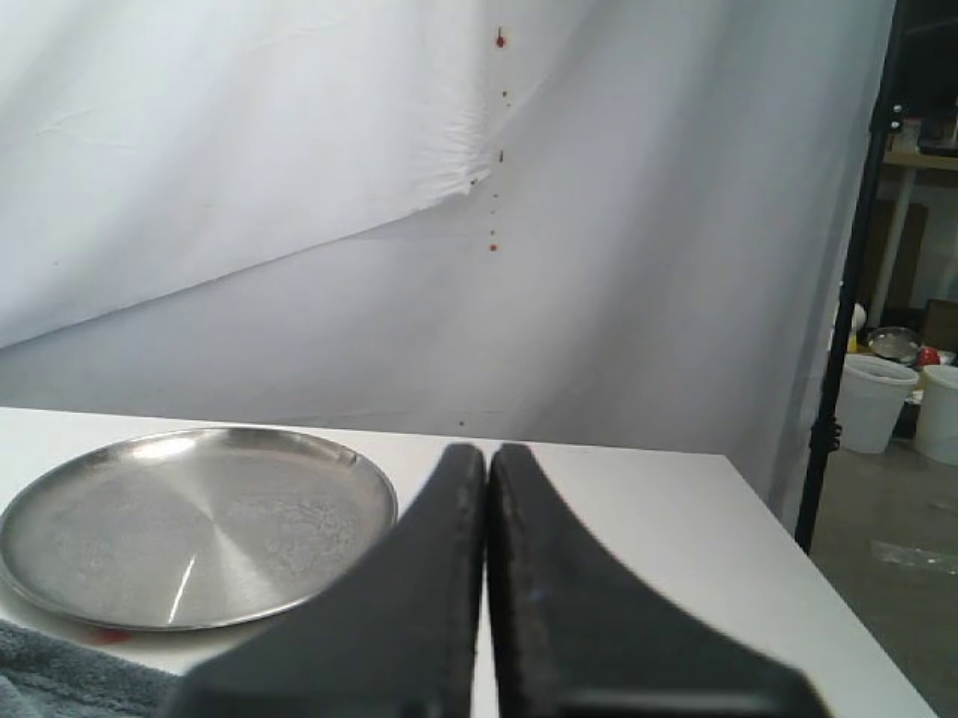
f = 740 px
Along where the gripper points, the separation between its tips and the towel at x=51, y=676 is 7 inches.
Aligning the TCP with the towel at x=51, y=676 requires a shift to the left.
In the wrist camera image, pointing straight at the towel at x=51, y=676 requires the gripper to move down.
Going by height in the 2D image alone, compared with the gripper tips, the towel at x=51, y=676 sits lower.
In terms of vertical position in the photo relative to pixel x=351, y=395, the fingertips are further down.
